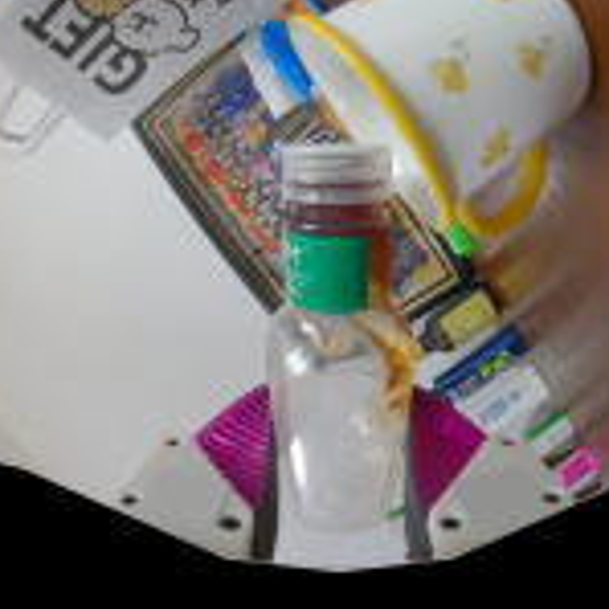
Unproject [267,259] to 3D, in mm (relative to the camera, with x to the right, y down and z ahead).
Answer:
(-66, -79, 632)

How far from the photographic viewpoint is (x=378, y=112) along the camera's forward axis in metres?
0.146

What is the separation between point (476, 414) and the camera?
57.4 cm

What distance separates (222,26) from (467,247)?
0.460 m

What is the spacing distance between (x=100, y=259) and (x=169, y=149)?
0.322 meters

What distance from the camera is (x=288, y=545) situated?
3.282 feet

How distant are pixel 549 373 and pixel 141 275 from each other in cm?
80.1

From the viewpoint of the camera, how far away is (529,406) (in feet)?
1.735

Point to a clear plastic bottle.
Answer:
(333,345)

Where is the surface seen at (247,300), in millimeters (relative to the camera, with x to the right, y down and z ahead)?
(-116, -6, 717)

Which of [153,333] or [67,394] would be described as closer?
[153,333]

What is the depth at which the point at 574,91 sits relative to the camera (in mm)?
85

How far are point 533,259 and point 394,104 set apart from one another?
276mm

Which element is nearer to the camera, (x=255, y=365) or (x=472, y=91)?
(x=472, y=91)

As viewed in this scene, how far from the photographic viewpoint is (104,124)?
1.353ft

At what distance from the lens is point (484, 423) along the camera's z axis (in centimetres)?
55.9

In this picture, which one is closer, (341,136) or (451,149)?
(451,149)

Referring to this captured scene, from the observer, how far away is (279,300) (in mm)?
654
